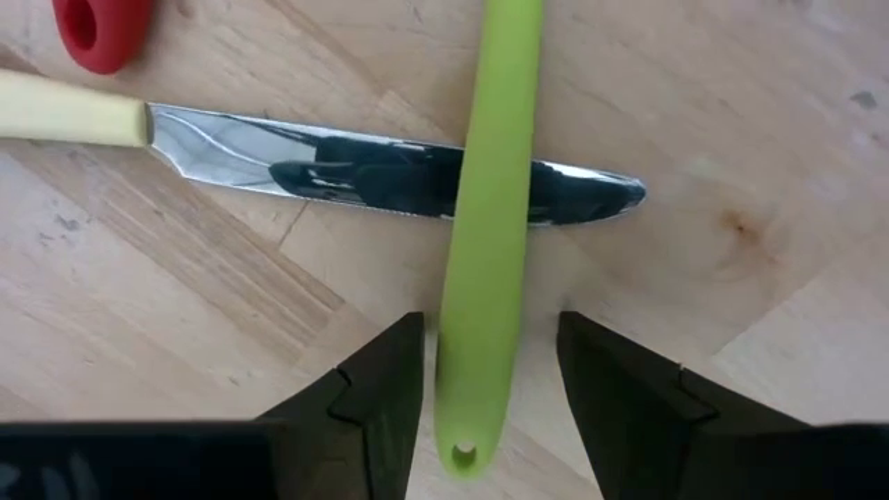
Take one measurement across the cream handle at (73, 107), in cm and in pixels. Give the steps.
True size ≈ 1.1 cm
Edges: (71, 141), (75, 87)
Size in pixels = √((75 - 71)² + (141 - 87)²) = 54 px
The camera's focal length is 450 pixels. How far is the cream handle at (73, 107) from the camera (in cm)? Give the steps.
Depth = focal length · true size / size in pixels = 450 · 1.1 / 54 = 9.2 cm
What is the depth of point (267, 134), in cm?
9.1
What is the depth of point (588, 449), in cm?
8.9
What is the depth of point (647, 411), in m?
0.07
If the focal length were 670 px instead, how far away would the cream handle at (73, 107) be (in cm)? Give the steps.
Depth = focal length · true size / size in pixels = 670 · 1.1 / 54 = 13.6 cm
